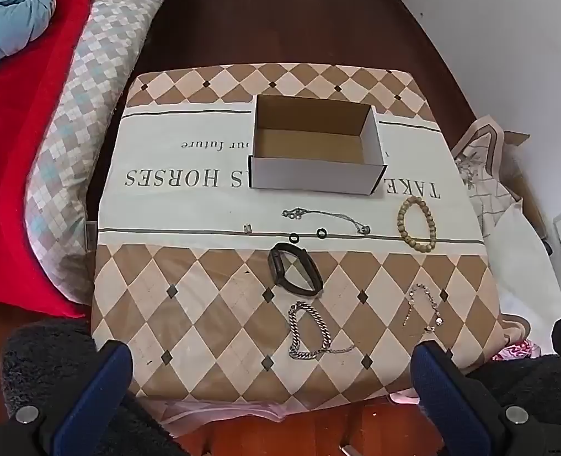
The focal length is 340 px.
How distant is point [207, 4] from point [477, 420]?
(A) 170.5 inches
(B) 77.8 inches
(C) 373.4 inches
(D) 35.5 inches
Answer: B
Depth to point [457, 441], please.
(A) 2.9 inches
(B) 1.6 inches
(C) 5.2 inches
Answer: A
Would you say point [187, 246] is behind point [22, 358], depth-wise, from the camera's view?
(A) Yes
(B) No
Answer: A
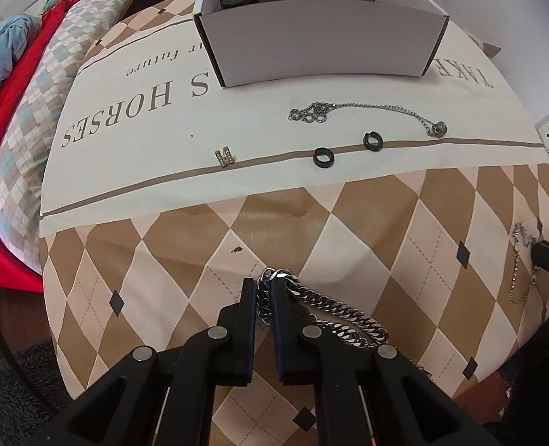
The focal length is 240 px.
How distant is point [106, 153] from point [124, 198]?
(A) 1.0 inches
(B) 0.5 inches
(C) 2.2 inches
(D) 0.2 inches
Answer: C
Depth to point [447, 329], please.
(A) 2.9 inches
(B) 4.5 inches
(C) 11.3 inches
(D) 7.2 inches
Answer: B
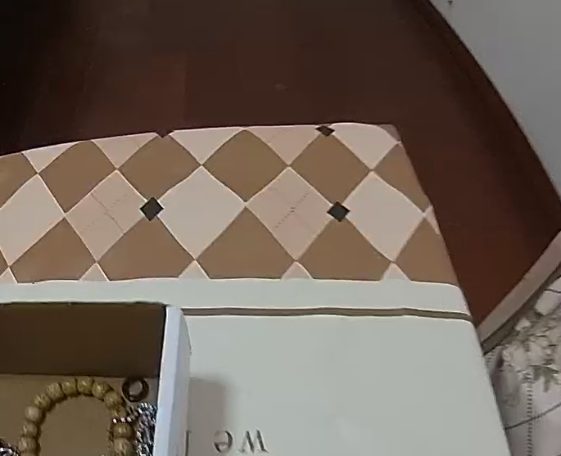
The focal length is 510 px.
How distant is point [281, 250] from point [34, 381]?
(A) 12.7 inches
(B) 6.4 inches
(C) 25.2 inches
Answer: B
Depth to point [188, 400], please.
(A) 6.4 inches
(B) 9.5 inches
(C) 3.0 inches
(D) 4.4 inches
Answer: B
